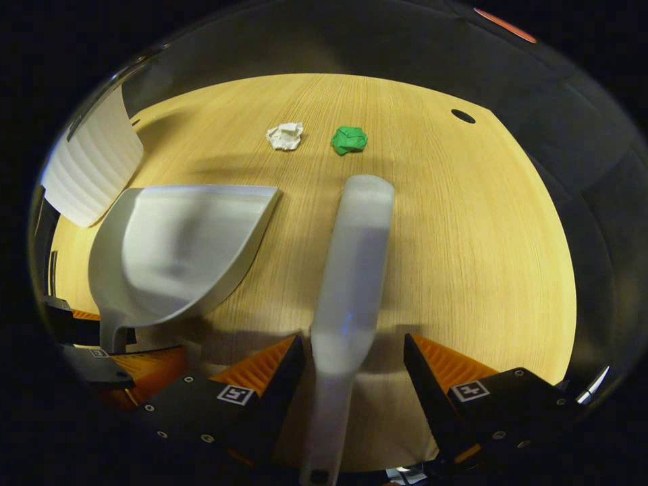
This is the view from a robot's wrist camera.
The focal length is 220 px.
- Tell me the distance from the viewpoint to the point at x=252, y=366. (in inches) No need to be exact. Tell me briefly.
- Approximately 4 inches.
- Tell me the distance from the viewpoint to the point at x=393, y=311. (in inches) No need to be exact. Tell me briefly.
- Approximately 6 inches.
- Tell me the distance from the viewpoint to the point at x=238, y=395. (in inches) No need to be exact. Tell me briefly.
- Approximately 3 inches.
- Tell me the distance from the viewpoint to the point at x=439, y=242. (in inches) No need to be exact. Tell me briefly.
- Approximately 7 inches.
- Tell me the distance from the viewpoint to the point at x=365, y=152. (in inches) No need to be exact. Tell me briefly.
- Approximately 9 inches.
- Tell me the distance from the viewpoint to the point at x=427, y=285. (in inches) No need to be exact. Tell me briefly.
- Approximately 7 inches.
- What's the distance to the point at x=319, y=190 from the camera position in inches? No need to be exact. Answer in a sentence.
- It's 8 inches away.
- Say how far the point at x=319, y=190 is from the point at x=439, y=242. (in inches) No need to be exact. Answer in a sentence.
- It's about 5 inches.
